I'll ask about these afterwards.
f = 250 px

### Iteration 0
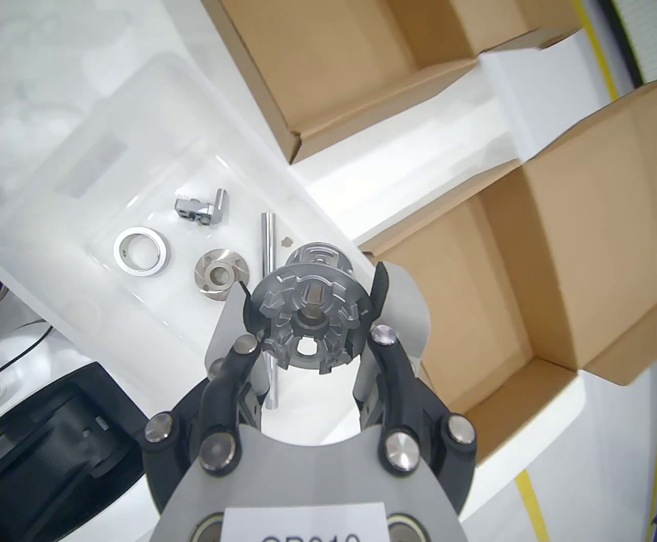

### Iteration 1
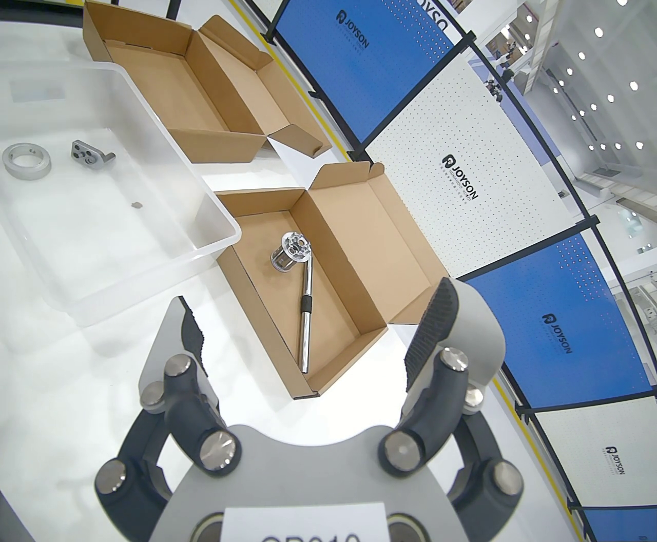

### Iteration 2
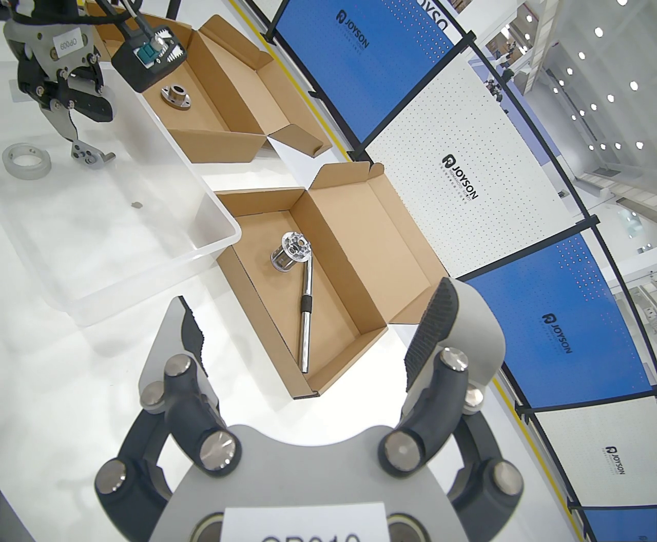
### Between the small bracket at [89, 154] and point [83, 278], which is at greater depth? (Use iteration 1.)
The small bracket at [89, 154].

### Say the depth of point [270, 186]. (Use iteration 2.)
Around 0.539 meters.

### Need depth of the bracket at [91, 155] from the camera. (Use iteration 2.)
Around 0.314 meters.

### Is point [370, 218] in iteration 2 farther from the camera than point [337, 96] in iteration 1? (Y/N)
N.

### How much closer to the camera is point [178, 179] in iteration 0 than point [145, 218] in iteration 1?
0.081 meters.

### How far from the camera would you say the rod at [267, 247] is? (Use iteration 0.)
Around 0.280 meters.

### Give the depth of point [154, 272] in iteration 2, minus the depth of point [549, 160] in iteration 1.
-1.322 meters.

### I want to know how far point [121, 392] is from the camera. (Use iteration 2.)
Around 0.244 meters.

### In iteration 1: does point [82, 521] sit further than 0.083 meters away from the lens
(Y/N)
Y.

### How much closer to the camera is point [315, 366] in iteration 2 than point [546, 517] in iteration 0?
0.893 meters.

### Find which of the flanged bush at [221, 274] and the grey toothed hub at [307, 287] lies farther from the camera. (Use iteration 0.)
The flanged bush.

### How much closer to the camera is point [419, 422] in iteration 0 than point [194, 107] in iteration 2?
0.419 meters.

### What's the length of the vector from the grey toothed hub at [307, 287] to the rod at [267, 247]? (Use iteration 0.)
Around 0.181 meters.

